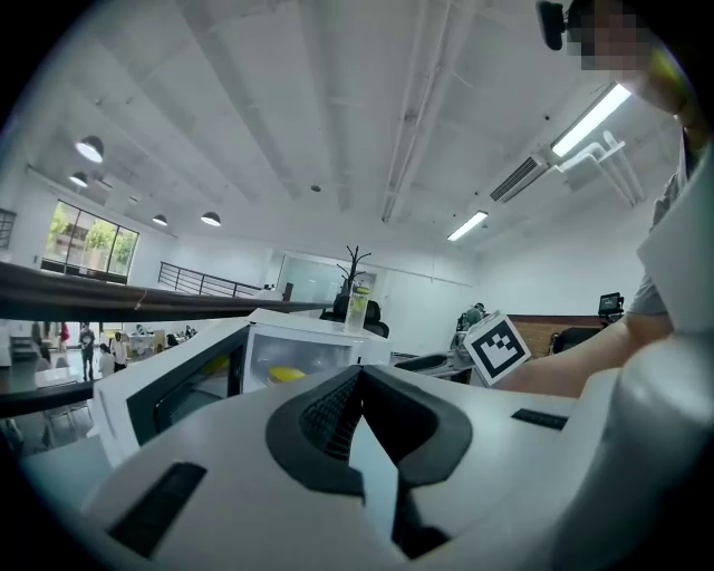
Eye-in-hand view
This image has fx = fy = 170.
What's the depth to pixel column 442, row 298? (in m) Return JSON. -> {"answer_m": 4.07}
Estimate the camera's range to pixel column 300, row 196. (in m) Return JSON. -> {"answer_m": 4.01}
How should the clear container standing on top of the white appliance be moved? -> Keep it upright and grip it gently.
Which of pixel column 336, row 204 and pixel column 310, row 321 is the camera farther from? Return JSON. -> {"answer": "pixel column 336, row 204"}
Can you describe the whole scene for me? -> This is a fisheye view of a large, bright indoor space with white walls, a high white ceiling and hanging lamps. A white box-like appliance with its door open stands in front of the gripper, and a person is close by on the right. Further back on the left, people stand near tables on what looks like a lower level, beyond a dark railing.
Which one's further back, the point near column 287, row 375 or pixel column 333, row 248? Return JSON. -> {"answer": "pixel column 333, row 248"}
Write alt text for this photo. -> Fisheye view from a gripper facing an open white appliance in a bright, white-walled room.
